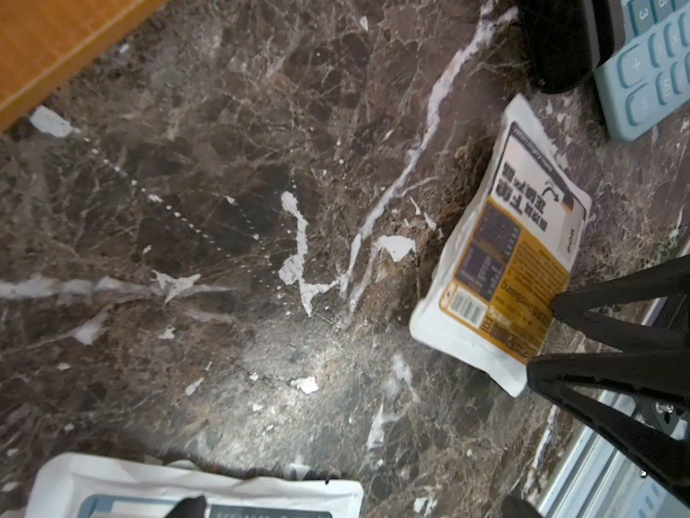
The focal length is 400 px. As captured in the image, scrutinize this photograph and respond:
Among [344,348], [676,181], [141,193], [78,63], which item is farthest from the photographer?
[676,181]

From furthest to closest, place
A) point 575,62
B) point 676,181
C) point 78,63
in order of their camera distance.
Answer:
point 676,181 → point 575,62 → point 78,63

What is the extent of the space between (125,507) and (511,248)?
0.618ft

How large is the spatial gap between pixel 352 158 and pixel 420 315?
0.233 feet

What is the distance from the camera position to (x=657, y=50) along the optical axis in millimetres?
238

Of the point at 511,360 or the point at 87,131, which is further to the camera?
the point at 511,360

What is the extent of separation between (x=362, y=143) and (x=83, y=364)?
129 mm

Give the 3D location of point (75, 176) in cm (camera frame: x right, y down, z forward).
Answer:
(-8.4, -2.4, 12.9)

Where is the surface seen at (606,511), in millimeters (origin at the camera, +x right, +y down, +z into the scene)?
(185, 167, 263)

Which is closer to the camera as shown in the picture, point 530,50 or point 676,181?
point 530,50

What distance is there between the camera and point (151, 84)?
139 millimetres

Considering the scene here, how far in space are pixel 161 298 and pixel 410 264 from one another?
4.17 inches

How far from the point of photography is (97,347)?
132mm

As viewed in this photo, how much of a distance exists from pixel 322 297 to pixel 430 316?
51 mm

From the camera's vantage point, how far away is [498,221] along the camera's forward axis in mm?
194

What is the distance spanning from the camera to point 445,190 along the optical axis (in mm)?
195

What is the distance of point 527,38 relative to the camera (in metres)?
0.215

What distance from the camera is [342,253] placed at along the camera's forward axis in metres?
0.171

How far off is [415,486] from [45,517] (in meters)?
0.151

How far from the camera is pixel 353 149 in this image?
0.172 meters

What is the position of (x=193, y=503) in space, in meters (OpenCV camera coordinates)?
(-0.035, 0.053, 0.087)

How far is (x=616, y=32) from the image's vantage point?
205 mm

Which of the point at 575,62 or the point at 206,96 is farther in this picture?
the point at 575,62
